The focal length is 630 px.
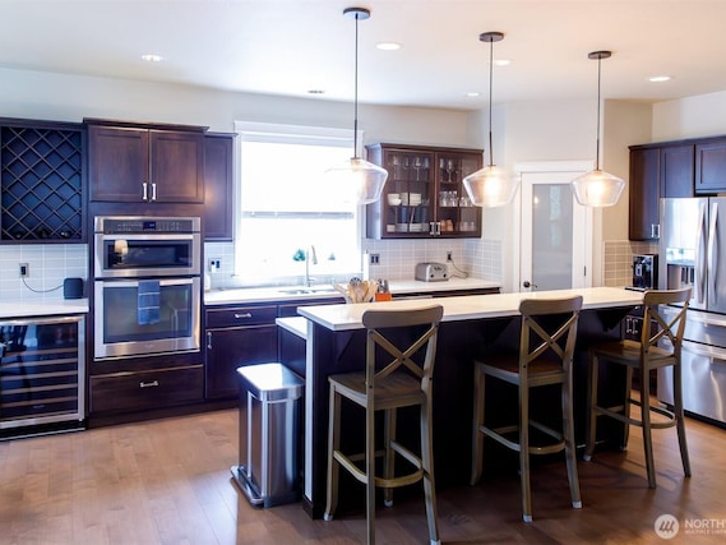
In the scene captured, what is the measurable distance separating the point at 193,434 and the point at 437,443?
1.90 metres

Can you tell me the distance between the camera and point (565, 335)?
3987mm

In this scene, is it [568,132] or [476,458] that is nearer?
[476,458]

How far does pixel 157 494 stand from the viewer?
11.6ft

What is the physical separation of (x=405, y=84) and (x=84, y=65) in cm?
252

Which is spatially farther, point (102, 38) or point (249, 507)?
point (102, 38)

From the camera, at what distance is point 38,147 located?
4776 mm

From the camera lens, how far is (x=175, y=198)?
489 cm

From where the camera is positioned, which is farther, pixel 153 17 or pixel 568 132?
pixel 568 132

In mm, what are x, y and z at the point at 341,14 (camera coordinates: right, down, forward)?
(-122, -1443, 3502)

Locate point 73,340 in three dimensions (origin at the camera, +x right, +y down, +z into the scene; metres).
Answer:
(-2.11, 0.49, 4.55)

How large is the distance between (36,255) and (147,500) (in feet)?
8.20

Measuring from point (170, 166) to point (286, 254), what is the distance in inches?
58.6

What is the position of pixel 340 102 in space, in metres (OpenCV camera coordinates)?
(-0.22, -1.65, 6.10)

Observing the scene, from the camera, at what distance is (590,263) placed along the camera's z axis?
19.2 feet

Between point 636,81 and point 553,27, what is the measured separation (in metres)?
1.73

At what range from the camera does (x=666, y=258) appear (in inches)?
201

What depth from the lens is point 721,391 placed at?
15.3 ft

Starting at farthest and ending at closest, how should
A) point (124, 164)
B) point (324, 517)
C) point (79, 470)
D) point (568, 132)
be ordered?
point (568, 132) > point (124, 164) > point (79, 470) > point (324, 517)

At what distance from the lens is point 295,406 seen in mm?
3422

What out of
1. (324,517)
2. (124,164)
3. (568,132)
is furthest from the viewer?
(568,132)

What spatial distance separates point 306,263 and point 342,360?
2.63 m

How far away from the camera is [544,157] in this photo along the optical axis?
600cm
